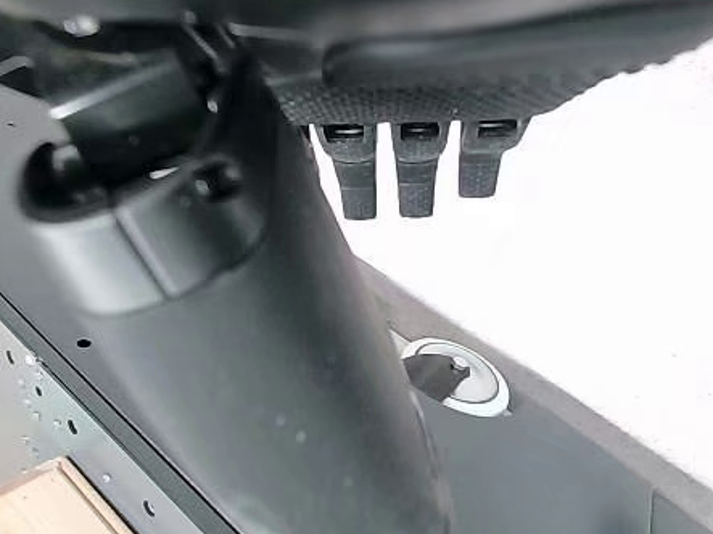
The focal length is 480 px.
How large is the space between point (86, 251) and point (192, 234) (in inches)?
0.42

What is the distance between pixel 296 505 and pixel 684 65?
0.520 meters

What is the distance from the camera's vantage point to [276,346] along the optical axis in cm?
5.9

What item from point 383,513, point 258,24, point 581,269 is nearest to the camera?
point 258,24

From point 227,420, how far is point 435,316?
1.854ft

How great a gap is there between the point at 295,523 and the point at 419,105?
68 mm

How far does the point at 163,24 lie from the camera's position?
51 mm

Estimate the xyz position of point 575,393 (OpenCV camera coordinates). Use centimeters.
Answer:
(24.7, 14.3, 54.7)

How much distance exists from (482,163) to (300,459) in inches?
4.28

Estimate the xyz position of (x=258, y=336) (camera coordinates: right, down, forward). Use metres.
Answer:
(-0.012, 0.008, 0.058)

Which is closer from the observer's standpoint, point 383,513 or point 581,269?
point 383,513

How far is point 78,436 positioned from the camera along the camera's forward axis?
1.234ft

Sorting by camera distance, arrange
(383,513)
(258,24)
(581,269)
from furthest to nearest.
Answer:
(581,269)
(383,513)
(258,24)

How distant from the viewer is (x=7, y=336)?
405mm

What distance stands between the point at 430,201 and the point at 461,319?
430mm

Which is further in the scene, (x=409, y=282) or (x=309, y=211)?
(x=409, y=282)

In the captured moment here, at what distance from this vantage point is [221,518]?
0.334 metres

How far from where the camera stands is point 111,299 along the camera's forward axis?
5.2 centimetres

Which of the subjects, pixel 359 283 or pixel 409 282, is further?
pixel 409 282

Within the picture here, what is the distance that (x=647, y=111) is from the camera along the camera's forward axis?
0.455 m

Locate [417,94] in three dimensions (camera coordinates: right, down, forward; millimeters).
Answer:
(9, -26, 73)

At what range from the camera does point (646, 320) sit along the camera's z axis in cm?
49.9

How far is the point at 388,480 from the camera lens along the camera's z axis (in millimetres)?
75
